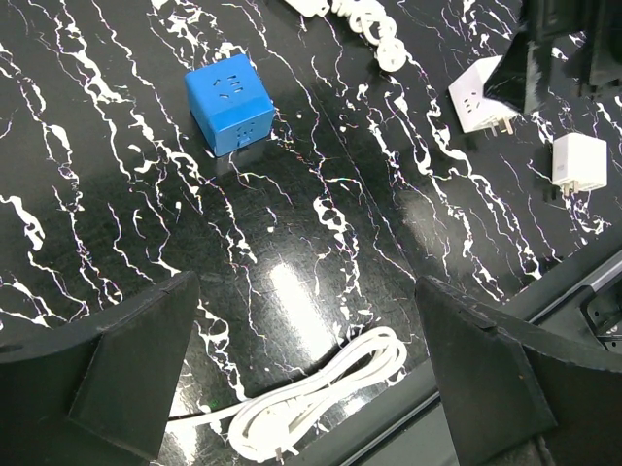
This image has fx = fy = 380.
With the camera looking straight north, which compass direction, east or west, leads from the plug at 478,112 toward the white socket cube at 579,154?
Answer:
east
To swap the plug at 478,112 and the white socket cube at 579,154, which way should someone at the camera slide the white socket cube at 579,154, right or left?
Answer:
left
